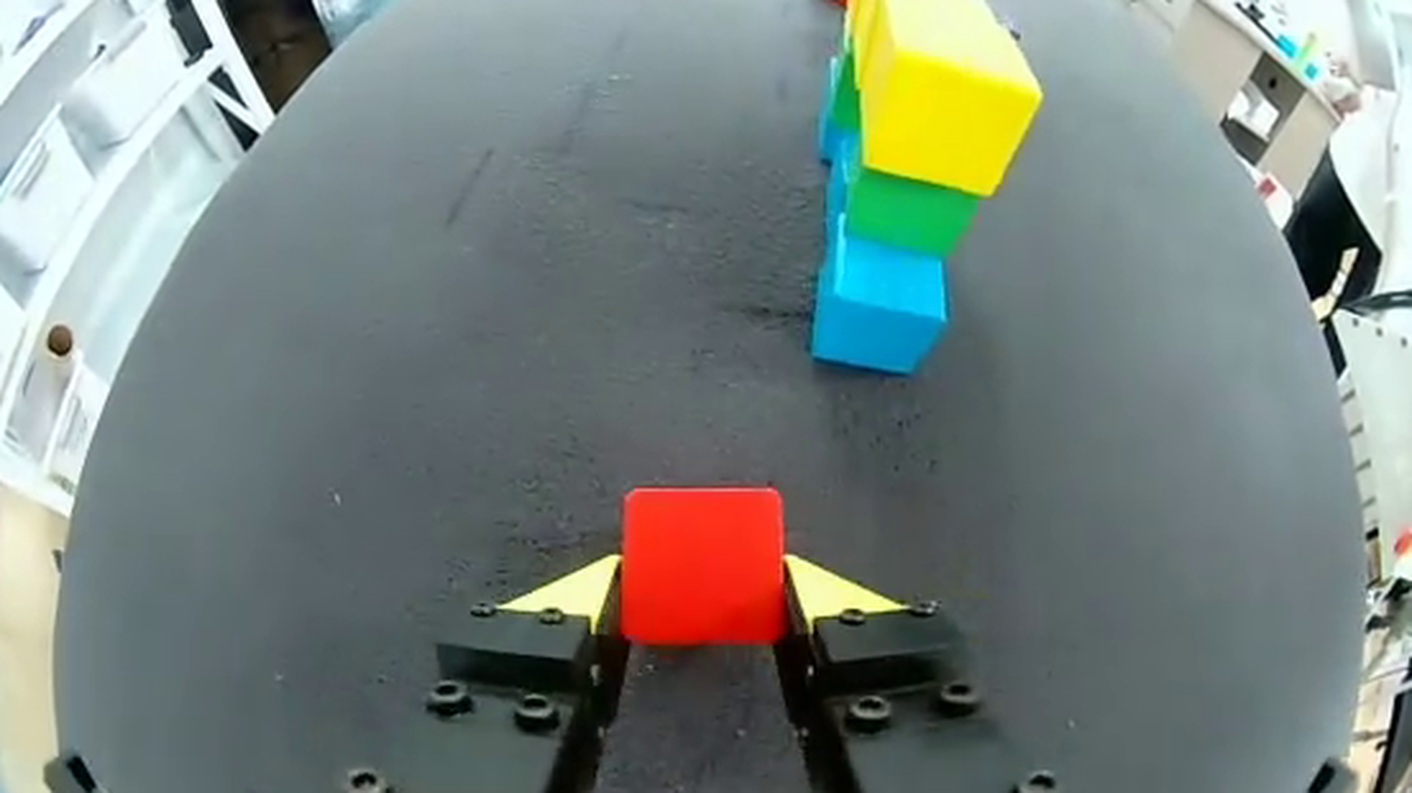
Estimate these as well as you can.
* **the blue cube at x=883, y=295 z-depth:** 5 inches
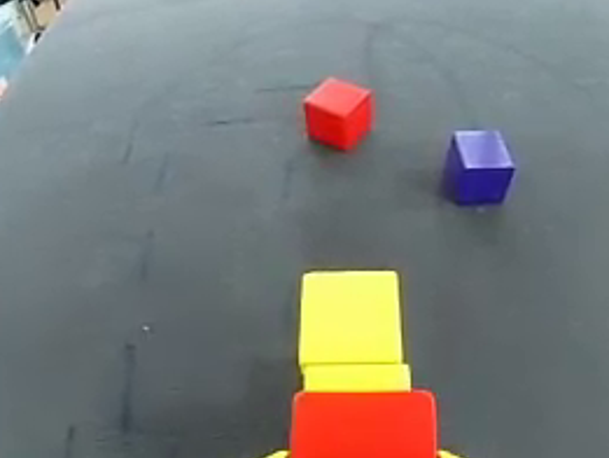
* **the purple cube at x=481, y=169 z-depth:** 10 inches
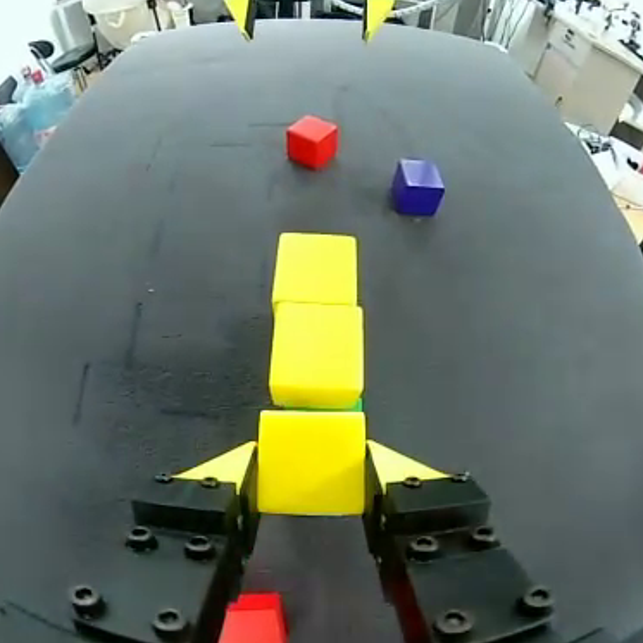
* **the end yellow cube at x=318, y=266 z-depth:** 5 inches
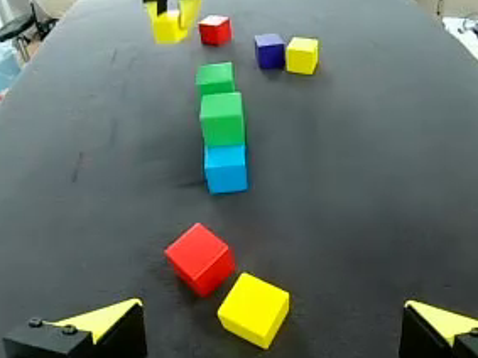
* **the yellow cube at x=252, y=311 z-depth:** 8 inches
